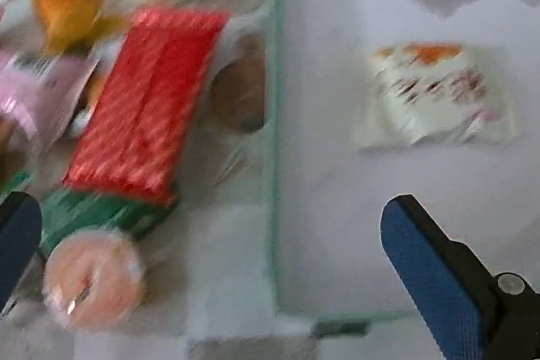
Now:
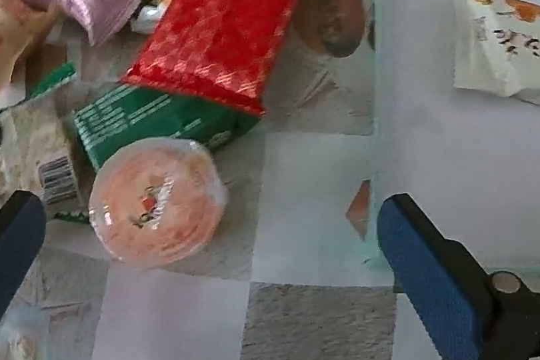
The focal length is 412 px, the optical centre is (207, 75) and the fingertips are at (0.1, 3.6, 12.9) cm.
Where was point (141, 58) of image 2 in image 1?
[73, 164]
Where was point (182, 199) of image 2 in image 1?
[109, 277]
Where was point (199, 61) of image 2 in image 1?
[115, 163]
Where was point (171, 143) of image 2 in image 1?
[99, 233]
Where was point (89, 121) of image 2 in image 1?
[44, 215]
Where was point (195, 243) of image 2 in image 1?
[121, 312]
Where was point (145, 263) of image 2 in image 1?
[89, 329]
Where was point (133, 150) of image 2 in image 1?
[71, 240]
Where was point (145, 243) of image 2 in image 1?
[86, 313]
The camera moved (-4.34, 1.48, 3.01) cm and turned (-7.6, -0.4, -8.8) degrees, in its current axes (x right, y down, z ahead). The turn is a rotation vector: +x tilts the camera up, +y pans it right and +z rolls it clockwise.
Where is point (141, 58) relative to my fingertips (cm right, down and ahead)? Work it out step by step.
In image 1: (73, 164)
Lens distortion: too large to triangulate
Estimated depth ~ 17.1 cm
Right of the camera = (x - centre x) * depth / focal length = (141 - 207) * 17.1 / 412 = -2.7 cm
Down from the camera = (y - centre y) * depth / focal length = (58 - 75) * 17.1 / 412 = -0.7 cm
From the fingertips = (right, down, depth) - fingertips = (-2.7, -0.7, 17.1) - (0.1, 3.6, 12.9) = (-2.8, -4.3, 4.2) cm
Between the fingers? no
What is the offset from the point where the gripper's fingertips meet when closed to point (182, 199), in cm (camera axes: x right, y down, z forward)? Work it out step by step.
In image 1: (109, 277)
Lens distortion: too large to triangulate
Estimated depth ~ 13.7 cm
Right of the camera ~ -0.9 cm
Down from the camera ~ 4.3 cm
From the fingertips = (right, down, depth) - fingertips = (-0.9, 4.3, 13.7) - (0.1, 3.6, 12.9) = (-1.0, 0.7, 0.8) cm
Between the fingers? maybe
